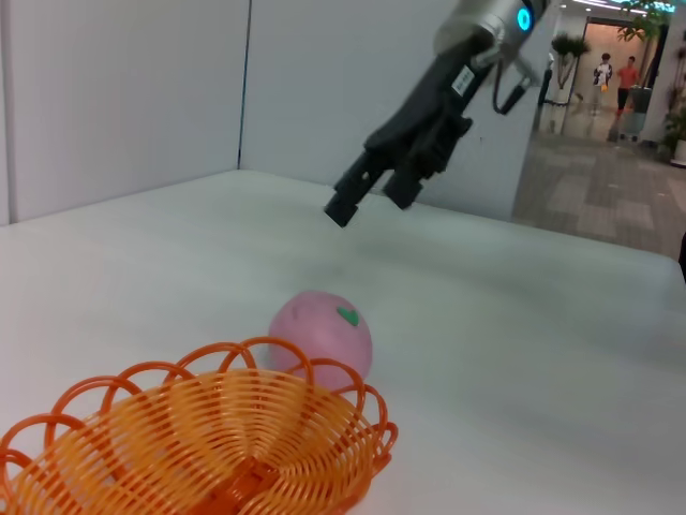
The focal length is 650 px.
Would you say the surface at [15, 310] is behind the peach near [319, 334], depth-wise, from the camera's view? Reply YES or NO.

YES.

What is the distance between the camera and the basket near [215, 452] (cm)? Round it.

Roughly 27 centimetres.

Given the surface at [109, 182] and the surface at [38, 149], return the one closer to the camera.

The surface at [38, 149].

